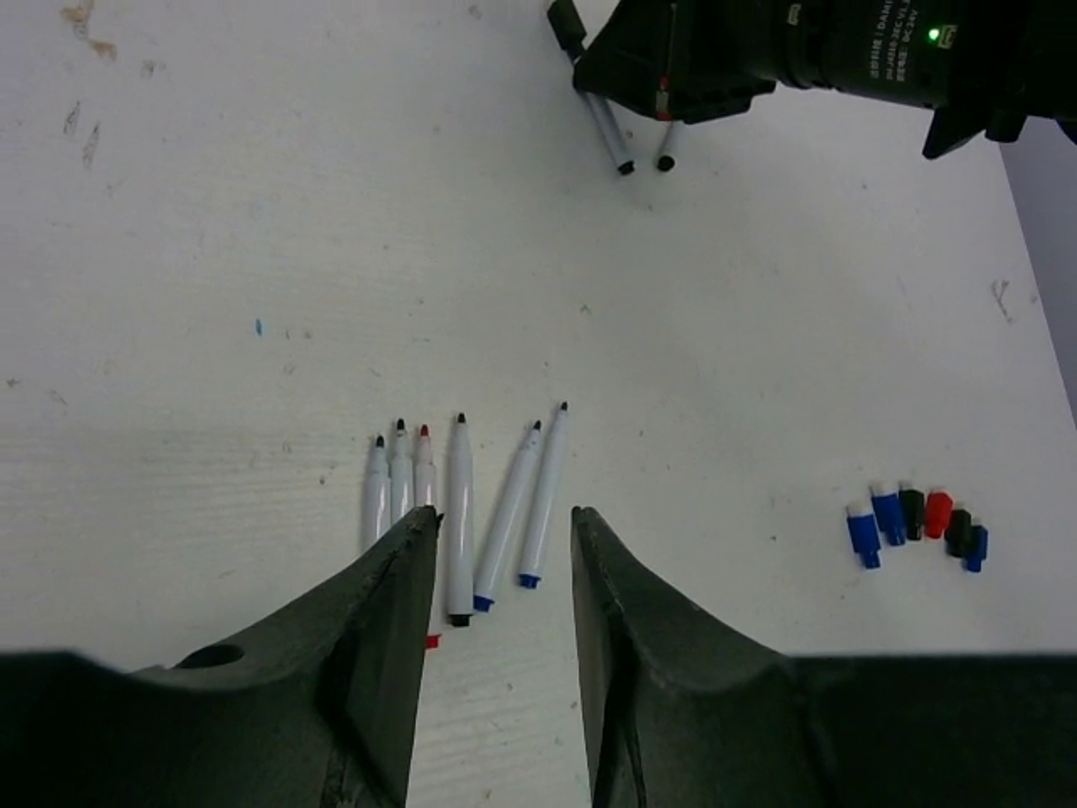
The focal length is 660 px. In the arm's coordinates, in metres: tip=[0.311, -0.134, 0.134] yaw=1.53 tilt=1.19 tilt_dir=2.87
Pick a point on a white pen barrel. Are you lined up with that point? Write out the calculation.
White pen barrel: at (535, 539)
Where the gripper would land if lowered vertically: (362, 552)
Error right in the image ≈ 0.074 m
Error up in the image ≈ 0.008 m
Image right, in the arm's axes = (cos(yaw), sin(yaw)) = (cos(1.53), sin(1.53)) = (0.041, 0.999)
Image up, in the arm's axes = (-sin(yaw), cos(yaw)) = (-0.999, 0.041)
Move = error right × image right + error up × image up = 0.074 × (0.041, 0.999) + 0.008 × (-0.999, 0.041) = (-0.005, 0.074) m
New position = tip + move = (0.311, -0.134) + (-0.005, 0.074) = (0.306, -0.060) m
Distance to move = √((-0.005)² + 0.074²) = 0.074 m
Lined up (within 0.02 m)? 0.074 ≥ 0.02, so no
